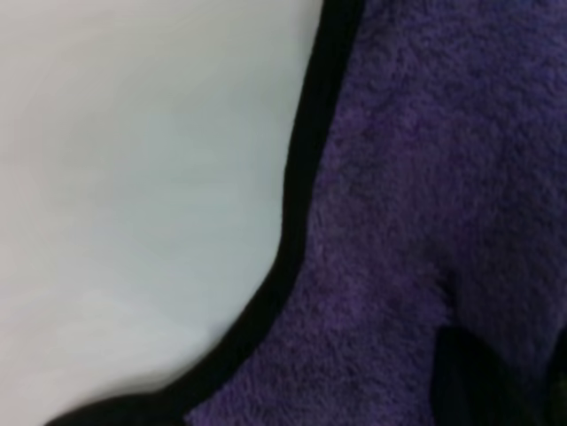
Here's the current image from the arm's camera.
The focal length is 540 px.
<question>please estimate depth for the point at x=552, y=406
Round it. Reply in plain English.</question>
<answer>Around 11 cm.</answer>
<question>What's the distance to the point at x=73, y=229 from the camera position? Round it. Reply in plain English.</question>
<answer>Approximately 14 cm.</answer>
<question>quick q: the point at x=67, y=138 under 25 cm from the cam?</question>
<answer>yep</answer>
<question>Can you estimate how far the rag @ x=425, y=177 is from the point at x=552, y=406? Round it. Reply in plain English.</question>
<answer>Best guess: 5 cm.</answer>
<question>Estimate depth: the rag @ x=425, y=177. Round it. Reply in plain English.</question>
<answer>Maybe 13 cm.</answer>
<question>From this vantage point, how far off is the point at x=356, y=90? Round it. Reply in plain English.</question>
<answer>13 cm from the camera.</answer>
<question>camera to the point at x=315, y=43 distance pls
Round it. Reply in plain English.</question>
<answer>Roughly 12 cm.</answer>
